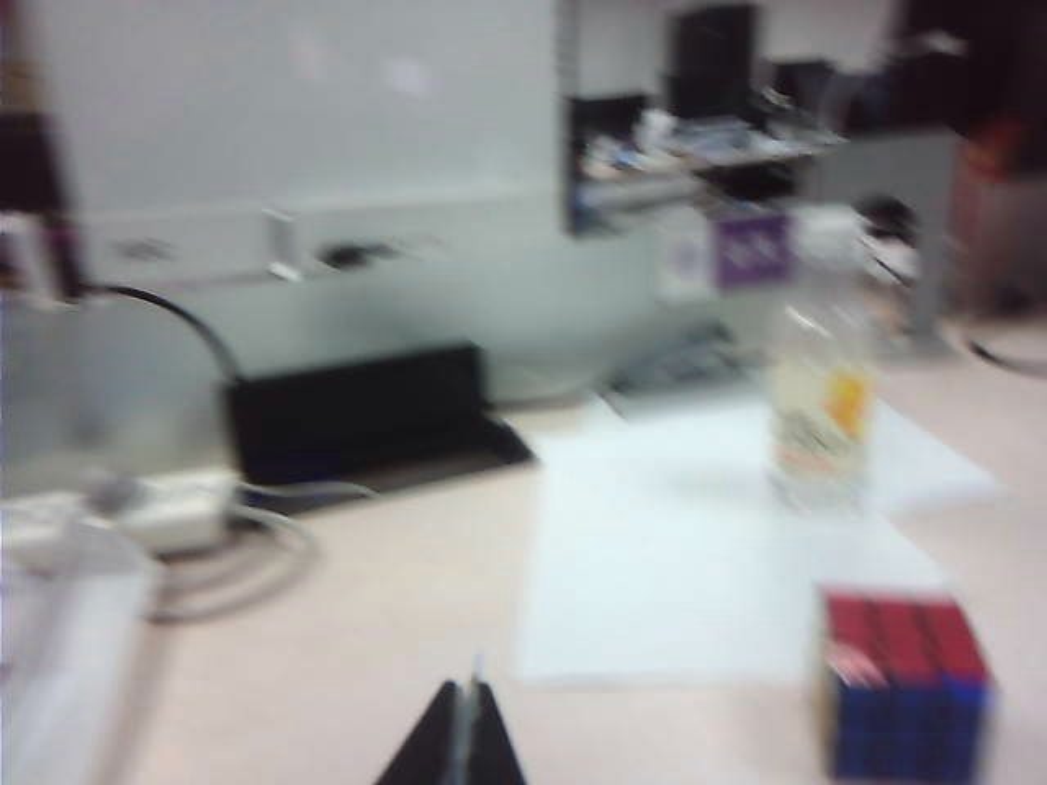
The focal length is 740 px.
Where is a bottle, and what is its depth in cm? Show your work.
Pixel: (820, 375)
Endpoints: (820, 215), (820, 507)
Size in pixels = 507 - 215 = 292 px
True size ≈ 19.1 cm
Distance = focal length · true size / size in pixels = 740 · 19.1 / 292 = 48.4 cm
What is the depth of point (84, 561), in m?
0.464
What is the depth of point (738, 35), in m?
3.388
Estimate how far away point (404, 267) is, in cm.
68.2
